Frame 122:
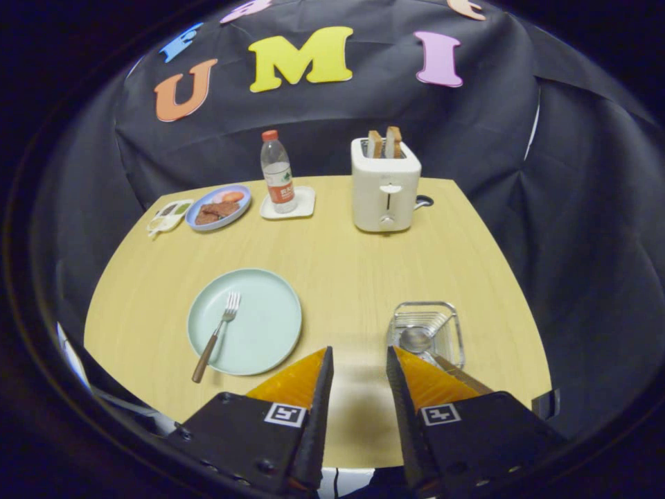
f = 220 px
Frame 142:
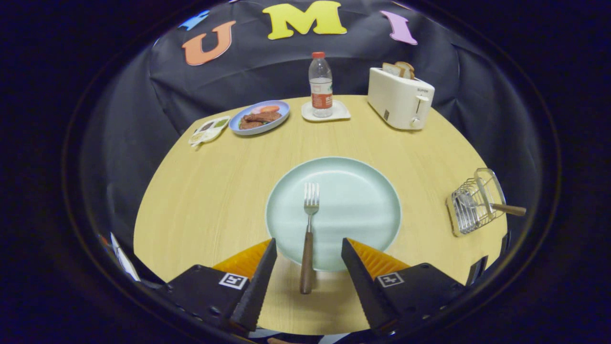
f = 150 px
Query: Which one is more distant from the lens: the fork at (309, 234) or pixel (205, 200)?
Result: pixel (205, 200)
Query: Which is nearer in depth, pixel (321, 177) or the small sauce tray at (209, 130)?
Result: pixel (321, 177)
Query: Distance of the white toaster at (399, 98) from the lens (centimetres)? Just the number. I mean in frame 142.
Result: 27.7
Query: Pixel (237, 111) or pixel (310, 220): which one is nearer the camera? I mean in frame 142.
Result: pixel (310, 220)
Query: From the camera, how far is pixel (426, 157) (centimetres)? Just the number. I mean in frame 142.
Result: 29.0
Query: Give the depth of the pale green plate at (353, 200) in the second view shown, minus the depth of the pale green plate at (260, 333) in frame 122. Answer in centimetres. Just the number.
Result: -6.9
